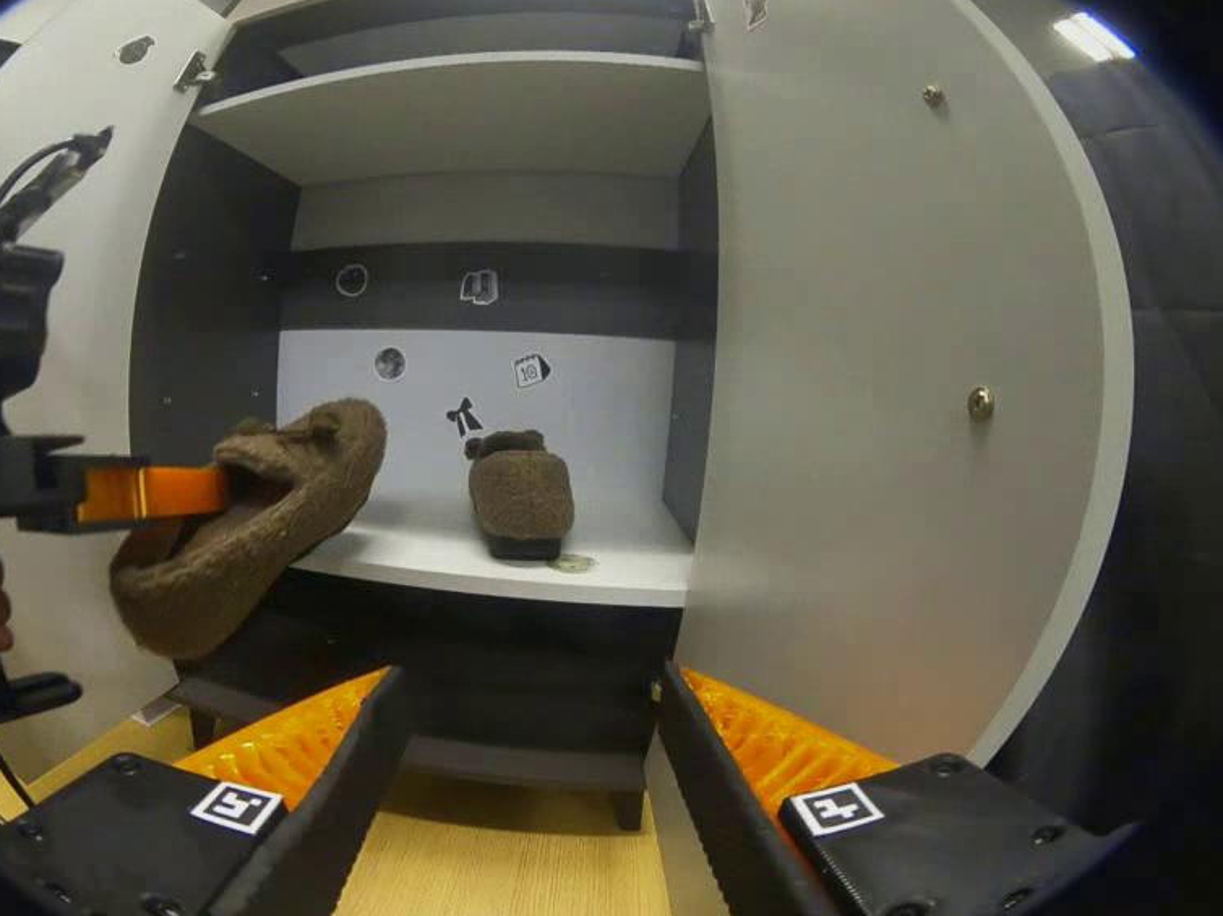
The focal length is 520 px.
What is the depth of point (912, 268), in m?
0.107
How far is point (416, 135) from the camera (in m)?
0.439
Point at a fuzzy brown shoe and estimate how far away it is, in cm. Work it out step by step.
Location: (516, 470)
Endpoints: (473, 503), (569, 488)
Span in pixels = √((569 - 473)² + (503 - 488)²) = 97 px
Real span ≈ 7.2 cm
Depth = focal length · real span / span in pixels = 520 · 7.2 / 97 = 38.6 cm
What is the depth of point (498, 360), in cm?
58.7
